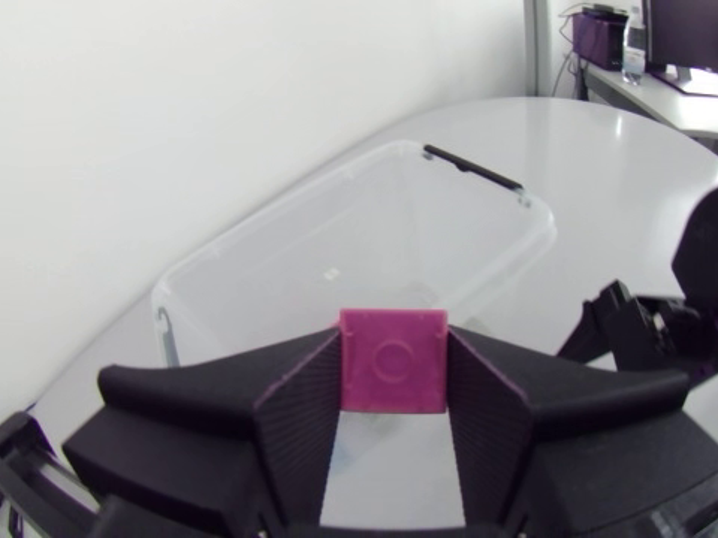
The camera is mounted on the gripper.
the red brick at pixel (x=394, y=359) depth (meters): 0.10
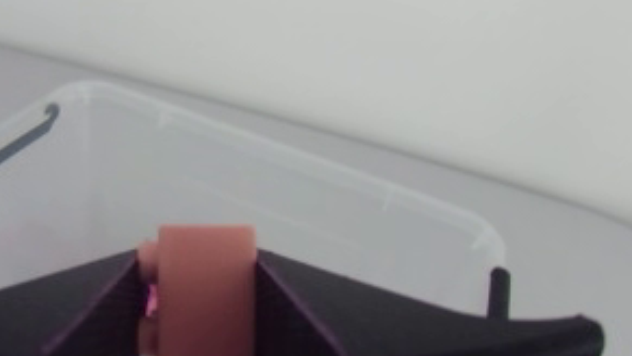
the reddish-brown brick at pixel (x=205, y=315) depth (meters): 0.09
